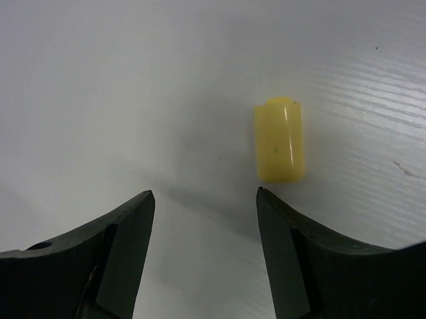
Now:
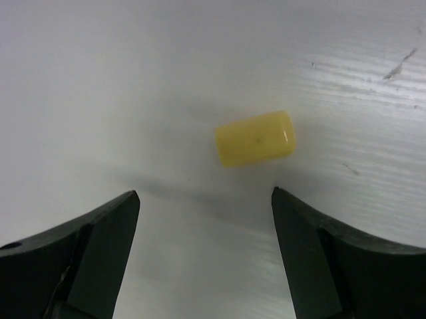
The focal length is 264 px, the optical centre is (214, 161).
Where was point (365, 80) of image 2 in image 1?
out of view
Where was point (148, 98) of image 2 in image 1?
[199, 63]
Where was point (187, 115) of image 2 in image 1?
[238, 86]
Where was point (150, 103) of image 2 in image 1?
[201, 68]
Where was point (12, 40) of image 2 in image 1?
out of view
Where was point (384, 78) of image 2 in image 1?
out of view
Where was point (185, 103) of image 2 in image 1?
[238, 73]
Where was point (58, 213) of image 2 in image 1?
[87, 170]
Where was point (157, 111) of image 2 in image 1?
[207, 78]
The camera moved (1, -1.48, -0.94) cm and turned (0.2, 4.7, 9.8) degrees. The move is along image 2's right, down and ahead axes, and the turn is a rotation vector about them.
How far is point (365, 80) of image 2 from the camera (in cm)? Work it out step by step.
Same point in image 1: out of view, so can't triangulate
Depth ≈ 12.5 cm
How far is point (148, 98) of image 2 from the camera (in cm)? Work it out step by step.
Same point in image 1: (199, 63)
Lens distortion: small
With the camera's turn undone = (199, 63) rotated by (-0.2, -4.7, -9.8) degrees = (161, 69)
Parallax in y = 69 - 98 = -29 px
Pixels from centre = 69 - 161 = -92 px
Depth = (focal length * move down - pixels from centre * move ahead) / parallax = (264 * (-1.48) - (-92) * (-0.94)) / (-29) = (-390.72 - 86.48) / (-29) = -477.2 / (-29) = 16.5 cm
